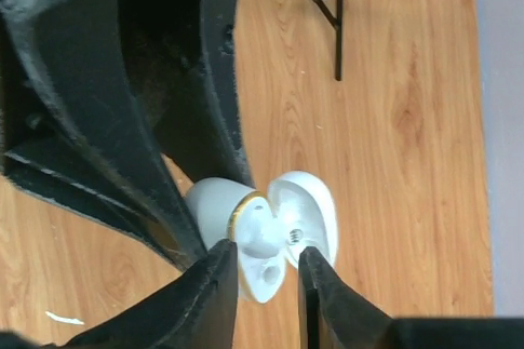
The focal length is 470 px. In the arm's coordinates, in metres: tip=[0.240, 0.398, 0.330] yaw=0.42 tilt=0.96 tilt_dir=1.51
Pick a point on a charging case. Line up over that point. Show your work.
Charging case: pixel (281, 222)
Where the gripper would land: (260, 249)
Gap right in the picture ≈ 0.012 m
Gap up in the picture ≈ 0.007 m
Picture right, in the arm's axes = (cos(yaw), sin(yaw)) = (cos(0.42), sin(0.42)) = (0.913, 0.408)
Picture up, in the arm's axes = (-sin(yaw), cos(yaw)) = (-0.408, 0.913)
Move = gap right * picture right + gap up * picture up = 0.012 * (0.913, 0.408) + 0.007 * (-0.408, 0.913) = (0.008, 0.011) m
New position = tip + move = (0.240, 0.398) + (0.008, 0.011) = (0.248, 0.409) m
Length of the move = sqrt(0.008^2 + 0.011^2) = 0.014 m
Lined up to begin with (within 0.02 m)? 0.014 < 0.02, so yes
